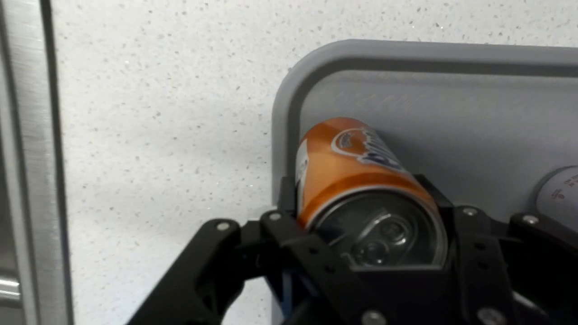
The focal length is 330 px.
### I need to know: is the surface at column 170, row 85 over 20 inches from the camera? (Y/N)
N.

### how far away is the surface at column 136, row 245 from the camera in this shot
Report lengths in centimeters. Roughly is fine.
About 29 centimeters.

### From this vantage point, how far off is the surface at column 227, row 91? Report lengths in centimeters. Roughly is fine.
About 24 centimeters.

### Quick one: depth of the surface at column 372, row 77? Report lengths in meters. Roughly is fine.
About 0.24 meters.

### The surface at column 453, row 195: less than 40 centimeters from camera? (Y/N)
Y.

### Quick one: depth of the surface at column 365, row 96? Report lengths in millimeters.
About 242 millimeters.

